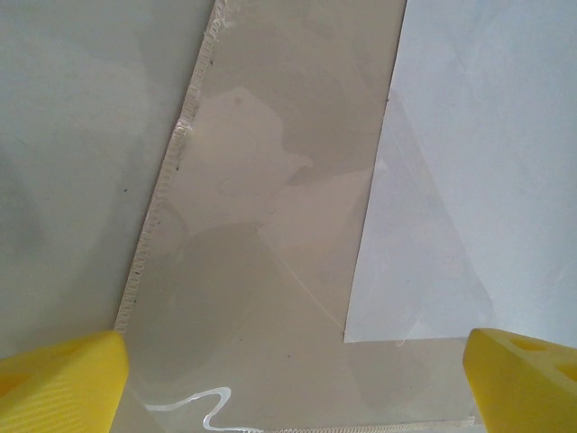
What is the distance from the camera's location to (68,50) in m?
0.087

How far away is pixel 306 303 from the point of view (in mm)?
131

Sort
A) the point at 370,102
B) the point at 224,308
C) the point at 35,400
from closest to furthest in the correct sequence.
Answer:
the point at 35,400 → the point at 224,308 → the point at 370,102

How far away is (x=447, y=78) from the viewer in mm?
155

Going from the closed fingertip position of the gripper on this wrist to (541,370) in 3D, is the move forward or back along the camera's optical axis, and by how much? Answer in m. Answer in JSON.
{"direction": "back", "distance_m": 0.026}

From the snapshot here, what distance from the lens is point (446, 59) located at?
0.503ft

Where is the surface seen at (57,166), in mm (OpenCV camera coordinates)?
(-58, -12, 89)

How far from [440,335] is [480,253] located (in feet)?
0.154

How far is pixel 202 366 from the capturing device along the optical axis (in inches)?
4.46

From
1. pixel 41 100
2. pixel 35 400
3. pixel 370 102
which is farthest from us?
pixel 370 102

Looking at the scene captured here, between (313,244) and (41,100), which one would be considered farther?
(313,244)

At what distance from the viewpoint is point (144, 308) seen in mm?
102

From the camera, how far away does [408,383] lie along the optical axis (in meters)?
0.165

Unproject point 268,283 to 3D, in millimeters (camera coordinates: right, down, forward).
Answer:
(-7, 23, 122)

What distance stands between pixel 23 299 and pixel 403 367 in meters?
0.149

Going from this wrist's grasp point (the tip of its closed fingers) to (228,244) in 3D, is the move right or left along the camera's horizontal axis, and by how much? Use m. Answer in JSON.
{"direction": "left", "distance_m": 0.021}

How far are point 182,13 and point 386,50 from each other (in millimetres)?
78

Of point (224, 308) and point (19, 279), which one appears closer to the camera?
point (19, 279)

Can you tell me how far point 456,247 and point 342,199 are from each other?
0.075 metres

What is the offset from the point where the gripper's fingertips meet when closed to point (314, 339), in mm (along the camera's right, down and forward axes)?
(8, 12, 41)

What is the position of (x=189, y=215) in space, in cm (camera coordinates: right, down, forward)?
(-3.0, 0.0, 10.6)

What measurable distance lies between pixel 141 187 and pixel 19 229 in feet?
0.100

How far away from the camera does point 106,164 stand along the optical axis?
3.70 inches

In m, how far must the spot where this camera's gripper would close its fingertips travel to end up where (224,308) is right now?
0.031

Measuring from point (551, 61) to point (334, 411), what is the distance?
21.4cm

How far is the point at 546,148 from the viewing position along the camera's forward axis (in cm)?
20.2

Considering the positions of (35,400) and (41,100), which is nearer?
(35,400)
